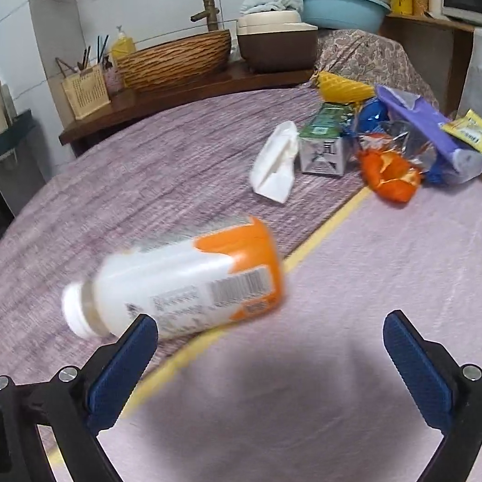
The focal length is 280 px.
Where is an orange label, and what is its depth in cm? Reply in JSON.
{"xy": [177, 285], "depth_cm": 14.1}
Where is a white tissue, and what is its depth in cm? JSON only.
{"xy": [273, 163], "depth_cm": 26.0}
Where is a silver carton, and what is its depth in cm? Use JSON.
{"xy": [322, 146], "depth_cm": 26.7}
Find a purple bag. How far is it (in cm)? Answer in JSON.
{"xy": [426, 128], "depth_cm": 24.1}
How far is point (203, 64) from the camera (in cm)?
71.9
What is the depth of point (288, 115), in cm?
41.7
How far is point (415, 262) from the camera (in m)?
0.191
